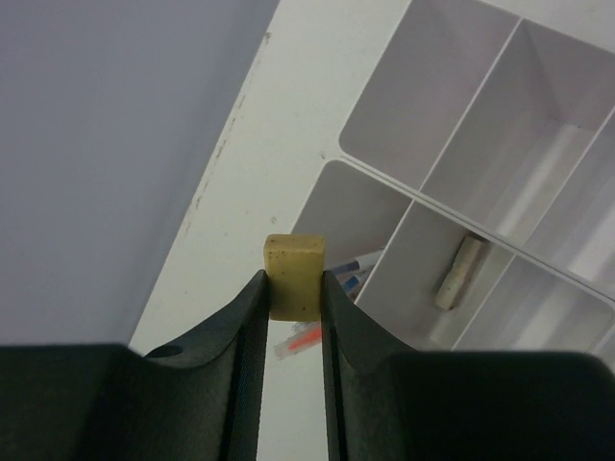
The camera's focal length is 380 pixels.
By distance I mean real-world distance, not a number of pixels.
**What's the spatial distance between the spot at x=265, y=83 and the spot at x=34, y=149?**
Around 26.8cm

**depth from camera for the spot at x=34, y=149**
Around 40.3cm

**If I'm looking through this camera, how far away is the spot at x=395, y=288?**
Around 22.7cm

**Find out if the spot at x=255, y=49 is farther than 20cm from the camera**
Yes

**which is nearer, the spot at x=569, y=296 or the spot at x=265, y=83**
The spot at x=569, y=296

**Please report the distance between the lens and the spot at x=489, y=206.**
Around 25.9cm

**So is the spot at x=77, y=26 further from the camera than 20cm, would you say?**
Yes

